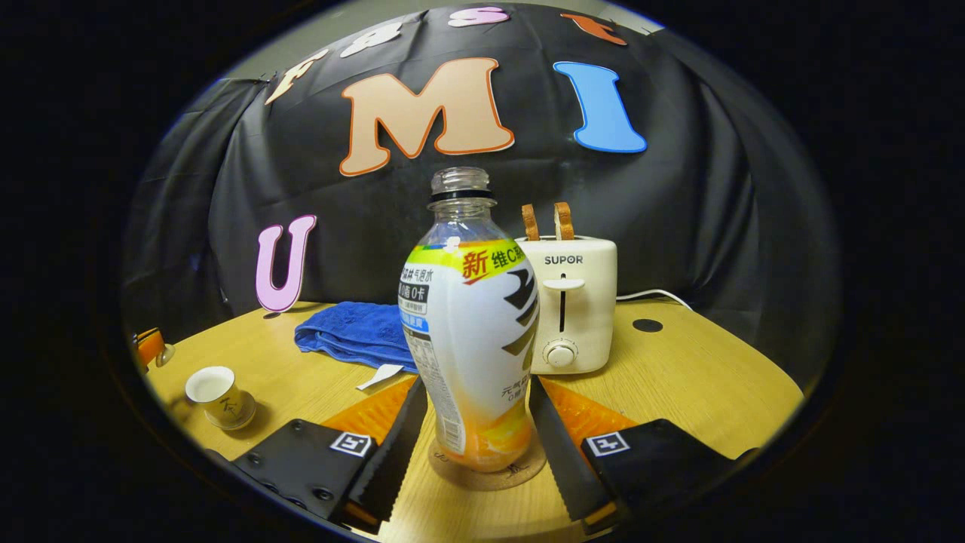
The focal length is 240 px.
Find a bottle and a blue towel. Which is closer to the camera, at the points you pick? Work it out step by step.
Bottle: pixel (467, 285), depth ~ 7.3 cm
Blue towel: pixel (353, 330), depth ~ 27.9 cm
Comparison: 7.3 < 27.9
Answer: bottle
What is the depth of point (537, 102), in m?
0.32
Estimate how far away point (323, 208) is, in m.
0.44
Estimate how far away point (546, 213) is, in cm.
38.7
